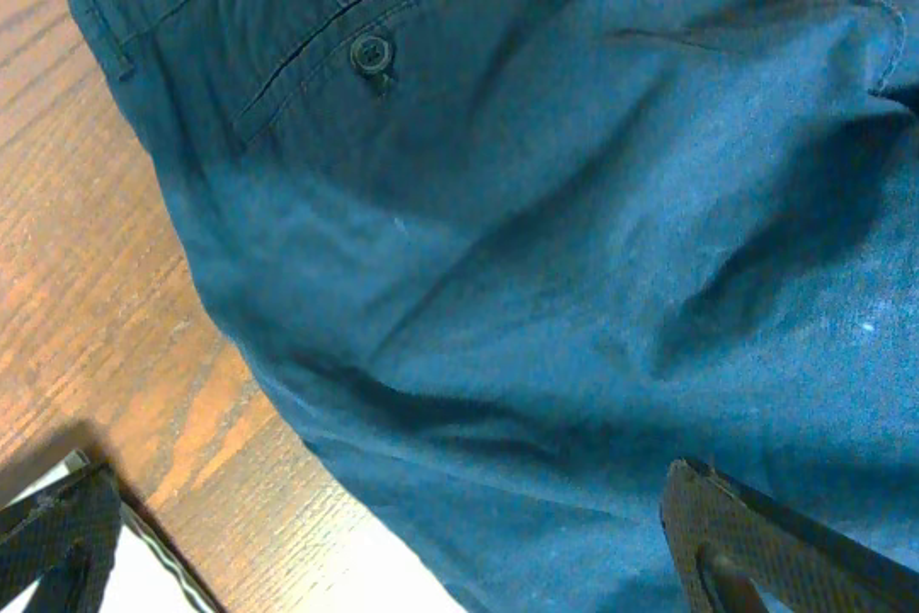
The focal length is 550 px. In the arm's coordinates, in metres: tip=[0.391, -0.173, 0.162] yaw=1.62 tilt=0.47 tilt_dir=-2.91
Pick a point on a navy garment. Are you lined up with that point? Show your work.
Navy garment: at (555, 213)
Going straight down, the gripper lands at: (415, 405)
Offset right in the picture ≈ 0.047 m
Offset up in the picture ≈ 0.069 m
Picture right, in the arm's axes = (cos(yaw), sin(yaw)) = (cos(1.62), sin(1.62)) = (-0.049, 0.999)
Picture up, in the arm's axes = (-sin(yaw), cos(yaw)) = (-0.999, -0.049)
Move = offset right × picture right + offset up × picture up = 0.047 × (-0.049, 0.999) + 0.069 × (-0.999, -0.049) = (-0.071, 0.044) m
New position = tip + move = (0.391, -0.173) + (-0.071, 0.044) = (0.320, -0.129) m
Distance to move = √((-0.071)² + 0.044²) = 0.084 m
Lined up (within 0.02 m)? 0.084 ≥ 0.02, so no
